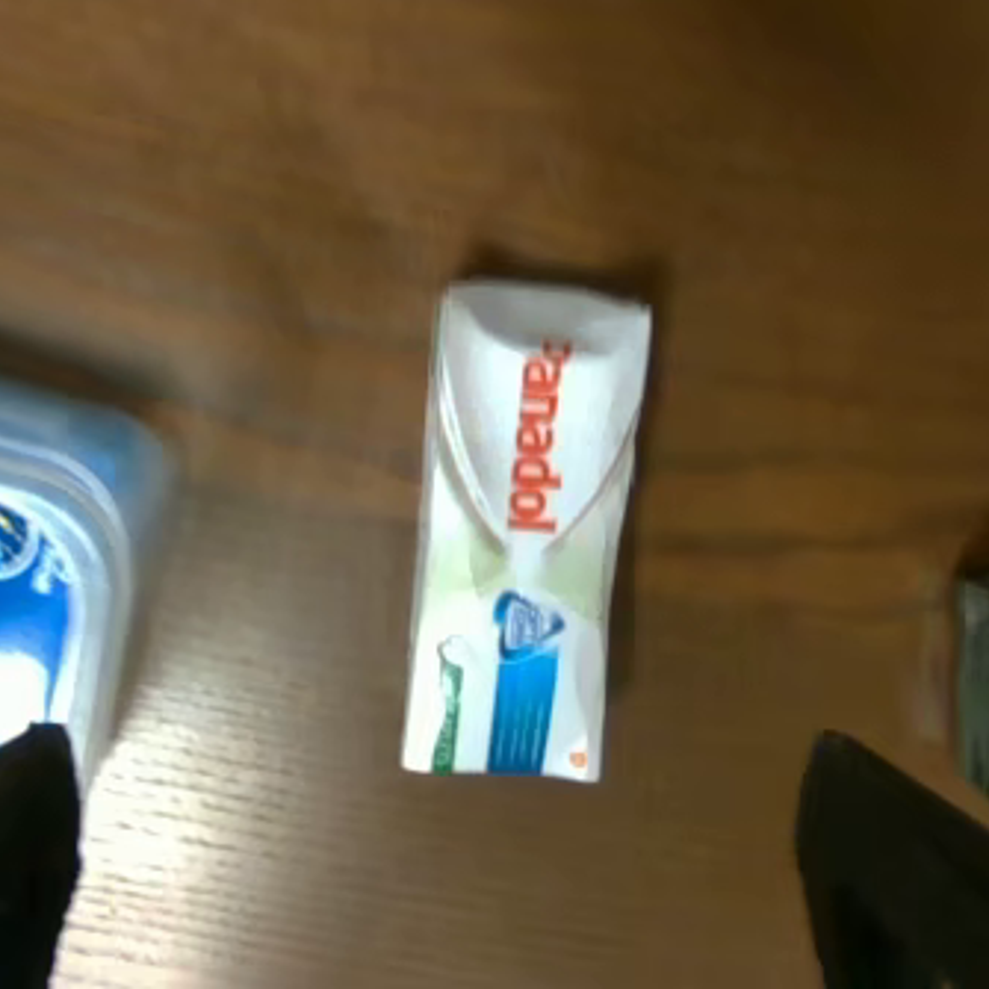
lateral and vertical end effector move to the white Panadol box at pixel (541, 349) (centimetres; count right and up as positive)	+2.3, +0.0
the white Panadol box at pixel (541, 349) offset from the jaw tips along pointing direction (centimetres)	14.2
